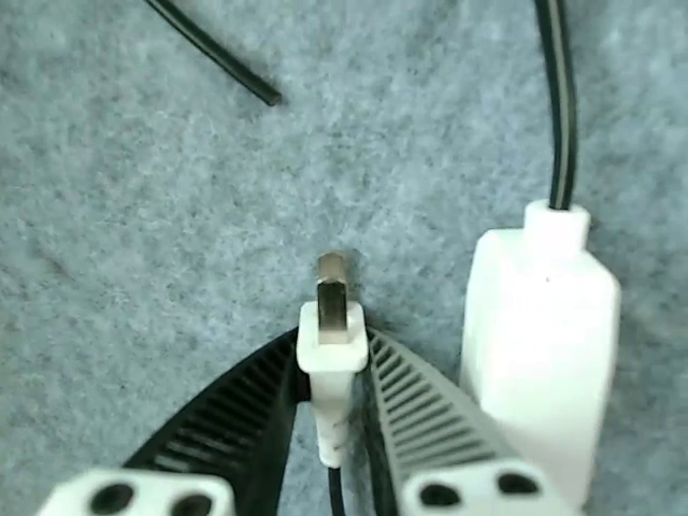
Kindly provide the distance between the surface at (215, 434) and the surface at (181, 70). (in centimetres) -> 7.3
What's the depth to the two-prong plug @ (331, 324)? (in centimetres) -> 10.4
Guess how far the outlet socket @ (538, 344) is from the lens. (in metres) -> 0.079
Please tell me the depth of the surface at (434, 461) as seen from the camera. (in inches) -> 3.1
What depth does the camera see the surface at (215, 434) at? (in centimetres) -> 8.7
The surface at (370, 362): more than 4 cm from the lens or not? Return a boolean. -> true
